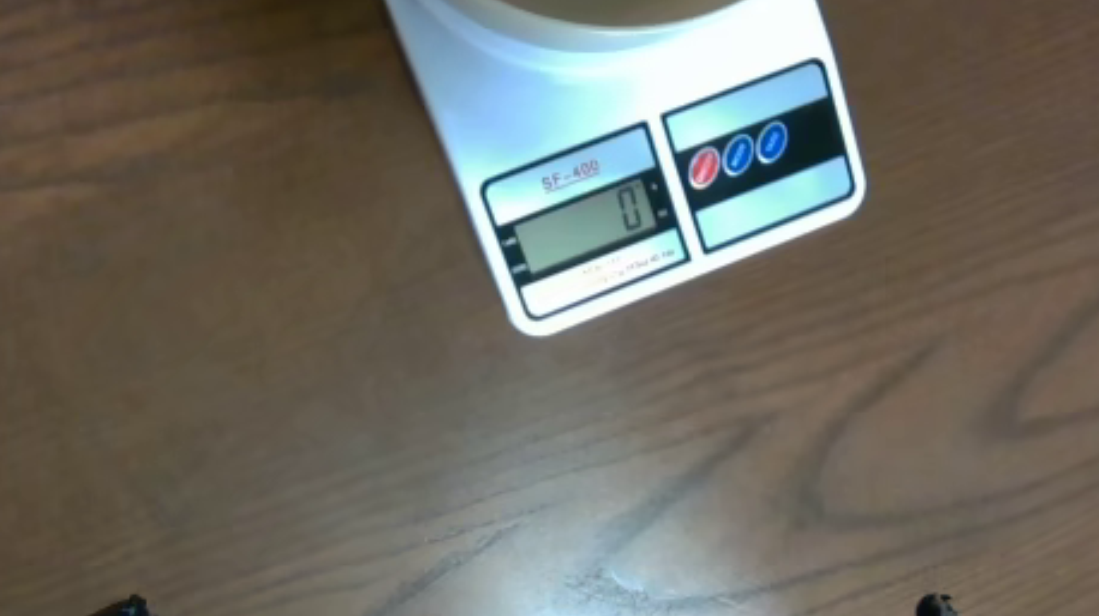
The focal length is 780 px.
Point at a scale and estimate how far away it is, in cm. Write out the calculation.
Location: (653, 156)
Edges: (445, 150), (816, 6)
Span in pixels = √((816 - 445)² + (150 - 6)²) = 398 px
Actual span ≈ 15.0 cm
Distance from the camera = focal length × actual span / span in pixels = 780 × 15.0 / 398 = 29.4 cm
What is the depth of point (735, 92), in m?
0.292
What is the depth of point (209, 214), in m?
0.293
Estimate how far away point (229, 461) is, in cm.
30.1
